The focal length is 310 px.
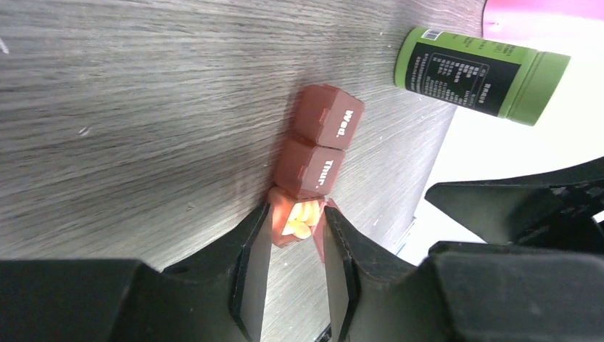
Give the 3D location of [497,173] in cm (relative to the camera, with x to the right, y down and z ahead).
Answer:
(37.9, 0.6, 60.2)

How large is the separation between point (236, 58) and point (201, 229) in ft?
0.250

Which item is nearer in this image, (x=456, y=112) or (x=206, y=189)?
(x=206, y=189)

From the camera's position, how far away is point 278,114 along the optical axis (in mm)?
154

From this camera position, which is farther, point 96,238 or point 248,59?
point 248,59

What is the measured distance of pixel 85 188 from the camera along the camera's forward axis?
0.092 metres

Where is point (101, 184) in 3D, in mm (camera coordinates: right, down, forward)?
(-62, 4, 96)

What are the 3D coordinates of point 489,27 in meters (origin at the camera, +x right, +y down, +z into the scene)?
(0.278, -0.212, 0.460)

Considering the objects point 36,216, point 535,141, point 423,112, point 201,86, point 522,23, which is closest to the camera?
point 36,216

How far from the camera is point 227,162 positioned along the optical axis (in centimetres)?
13.9

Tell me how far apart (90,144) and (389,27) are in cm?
19.7

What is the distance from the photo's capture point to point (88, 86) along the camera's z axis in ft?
0.272

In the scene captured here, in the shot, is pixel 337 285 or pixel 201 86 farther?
pixel 201 86

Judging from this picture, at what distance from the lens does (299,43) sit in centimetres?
14.6

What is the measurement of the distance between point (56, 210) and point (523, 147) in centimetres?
67.2

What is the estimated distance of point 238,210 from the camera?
159mm

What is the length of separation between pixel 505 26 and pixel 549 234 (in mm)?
383

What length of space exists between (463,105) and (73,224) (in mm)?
251

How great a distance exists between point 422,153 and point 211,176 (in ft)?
1.413

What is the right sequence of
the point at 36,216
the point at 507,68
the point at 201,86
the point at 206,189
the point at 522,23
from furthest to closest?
the point at 522,23 > the point at 507,68 > the point at 206,189 > the point at 201,86 > the point at 36,216

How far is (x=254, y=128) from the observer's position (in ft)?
0.473

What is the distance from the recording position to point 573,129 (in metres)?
0.516

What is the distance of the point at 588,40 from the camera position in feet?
1.556
